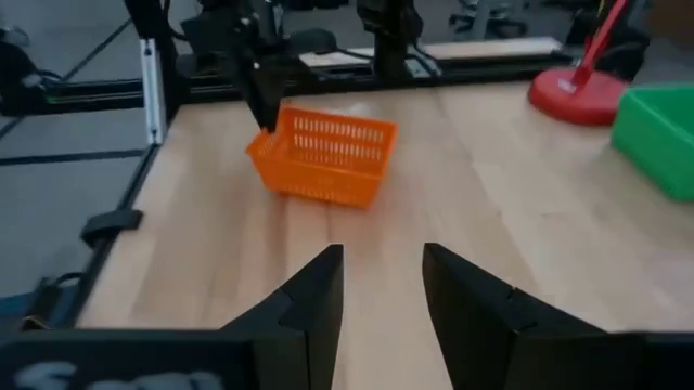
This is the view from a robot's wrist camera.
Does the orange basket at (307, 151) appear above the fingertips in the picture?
Yes.

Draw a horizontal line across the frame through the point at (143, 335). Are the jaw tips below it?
No.

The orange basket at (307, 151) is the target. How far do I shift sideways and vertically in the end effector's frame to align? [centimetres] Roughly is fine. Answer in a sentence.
In the gripper frame, pointing the fingers straight at the orange basket at (307, 151) calls for a shift of 6 cm to the left and 5 cm down.

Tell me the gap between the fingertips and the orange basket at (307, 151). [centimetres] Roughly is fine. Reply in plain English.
Straight-line range from the fingertips to the orange basket: 36 cm.

